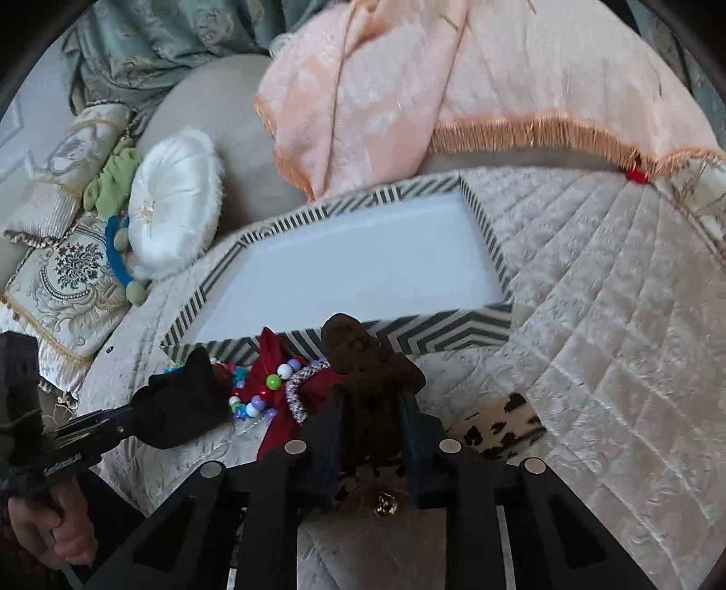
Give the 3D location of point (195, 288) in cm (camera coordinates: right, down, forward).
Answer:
(-30.1, -6.1, 42.8)

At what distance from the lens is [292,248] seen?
0.359 meters

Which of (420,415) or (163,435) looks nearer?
(420,415)

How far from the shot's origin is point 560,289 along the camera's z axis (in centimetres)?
17.3

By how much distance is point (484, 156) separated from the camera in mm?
363

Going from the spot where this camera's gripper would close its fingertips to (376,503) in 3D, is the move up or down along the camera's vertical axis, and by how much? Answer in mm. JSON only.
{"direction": "down", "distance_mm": 50}

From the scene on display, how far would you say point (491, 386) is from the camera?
0.145 metres

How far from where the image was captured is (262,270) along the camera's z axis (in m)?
0.348

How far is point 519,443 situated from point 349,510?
8.9 cm

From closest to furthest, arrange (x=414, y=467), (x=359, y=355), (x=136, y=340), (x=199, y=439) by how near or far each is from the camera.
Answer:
(x=414, y=467) → (x=359, y=355) → (x=199, y=439) → (x=136, y=340)

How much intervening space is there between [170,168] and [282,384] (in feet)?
2.024

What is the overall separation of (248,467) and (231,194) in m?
0.691

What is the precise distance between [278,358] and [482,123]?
0.422 m

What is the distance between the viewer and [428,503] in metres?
0.064

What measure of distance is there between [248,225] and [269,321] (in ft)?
1.537

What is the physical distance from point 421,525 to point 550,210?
31.5 cm

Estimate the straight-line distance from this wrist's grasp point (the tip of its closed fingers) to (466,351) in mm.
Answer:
75

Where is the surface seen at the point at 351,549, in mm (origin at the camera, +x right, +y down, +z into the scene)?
(-7, 111, 103)

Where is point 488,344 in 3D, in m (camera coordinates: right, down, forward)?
(0.077, 0.014, 0.163)

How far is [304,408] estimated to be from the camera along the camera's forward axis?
13.7 centimetres

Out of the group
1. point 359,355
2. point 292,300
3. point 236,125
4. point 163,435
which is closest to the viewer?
point 359,355

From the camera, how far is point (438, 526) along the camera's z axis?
101mm

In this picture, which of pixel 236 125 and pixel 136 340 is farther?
pixel 236 125

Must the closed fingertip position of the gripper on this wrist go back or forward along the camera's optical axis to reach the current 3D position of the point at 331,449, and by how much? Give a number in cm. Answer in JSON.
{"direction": "back", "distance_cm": 5.1}

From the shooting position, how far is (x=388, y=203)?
12.81 inches

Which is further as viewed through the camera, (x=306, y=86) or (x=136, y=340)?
(x=136, y=340)

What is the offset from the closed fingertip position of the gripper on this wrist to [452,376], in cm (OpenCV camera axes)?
(5.1, -0.4, 2.9)
